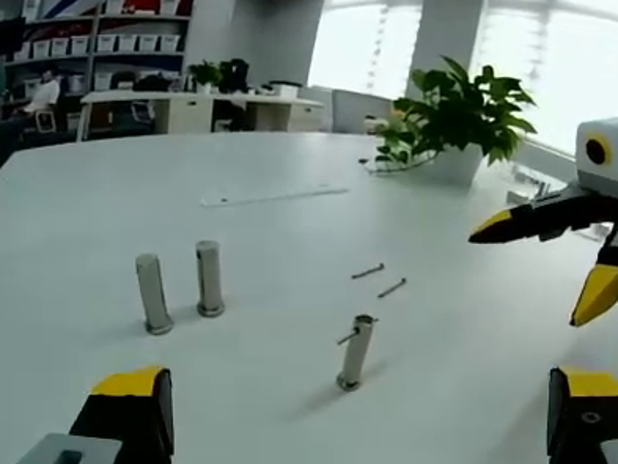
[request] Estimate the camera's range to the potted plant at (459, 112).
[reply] Roughly 78.8 centimeters
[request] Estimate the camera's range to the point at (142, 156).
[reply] Roughly 71.7 centimeters
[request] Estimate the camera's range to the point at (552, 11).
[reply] Roughly 160.7 centimeters
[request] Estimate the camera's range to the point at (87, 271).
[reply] Roughly 30.2 centimeters
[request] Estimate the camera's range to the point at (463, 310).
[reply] Roughly 33.1 centimeters
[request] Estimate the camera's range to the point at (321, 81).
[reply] Roughly 404.3 centimeters
